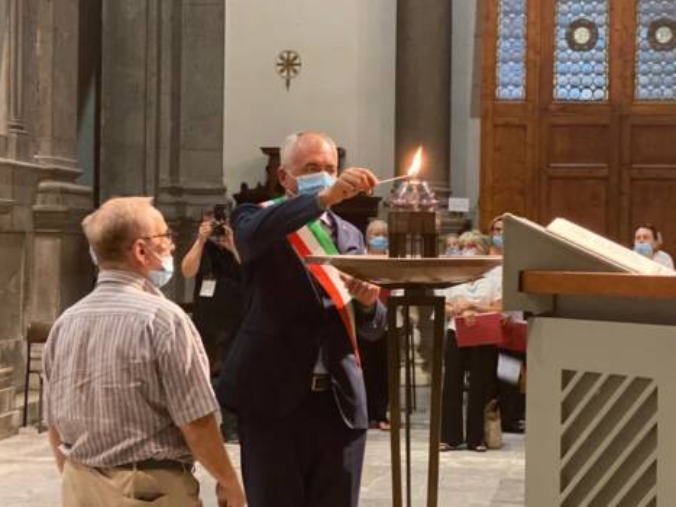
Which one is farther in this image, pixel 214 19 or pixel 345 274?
pixel 214 19

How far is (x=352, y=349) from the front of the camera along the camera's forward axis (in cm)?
452

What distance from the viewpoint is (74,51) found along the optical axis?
12389 mm

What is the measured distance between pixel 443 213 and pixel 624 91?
8.16 feet

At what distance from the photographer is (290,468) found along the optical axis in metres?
4.40

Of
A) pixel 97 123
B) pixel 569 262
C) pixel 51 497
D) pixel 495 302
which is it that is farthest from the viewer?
pixel 97 123

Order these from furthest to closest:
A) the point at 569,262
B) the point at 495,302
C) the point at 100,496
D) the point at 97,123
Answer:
the point at 97,123, the point at 495,302, the point at 100,496, the point at 569,262

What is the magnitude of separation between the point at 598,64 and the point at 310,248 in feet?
41.6

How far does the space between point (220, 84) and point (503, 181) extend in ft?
10.7

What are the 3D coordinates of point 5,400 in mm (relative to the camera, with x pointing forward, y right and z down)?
(10247, -2245, 991)

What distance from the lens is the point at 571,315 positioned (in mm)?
2663

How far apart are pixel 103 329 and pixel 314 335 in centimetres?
90

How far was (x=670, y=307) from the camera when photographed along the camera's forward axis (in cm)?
249

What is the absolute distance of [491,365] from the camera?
34.0ft

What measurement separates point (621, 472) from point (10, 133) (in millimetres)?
9664

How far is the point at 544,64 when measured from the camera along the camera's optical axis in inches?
653

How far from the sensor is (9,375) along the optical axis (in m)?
10.3

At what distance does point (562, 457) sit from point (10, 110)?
9.50 meters

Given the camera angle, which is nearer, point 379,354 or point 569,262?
point 569,262

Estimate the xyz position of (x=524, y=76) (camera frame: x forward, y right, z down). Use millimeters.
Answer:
(16650, 2037, -1935)

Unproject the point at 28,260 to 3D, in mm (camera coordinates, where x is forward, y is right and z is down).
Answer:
(12089, -2464, 52)

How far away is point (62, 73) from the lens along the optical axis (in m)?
12.2

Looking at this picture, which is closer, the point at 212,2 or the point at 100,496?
the point at 100,496
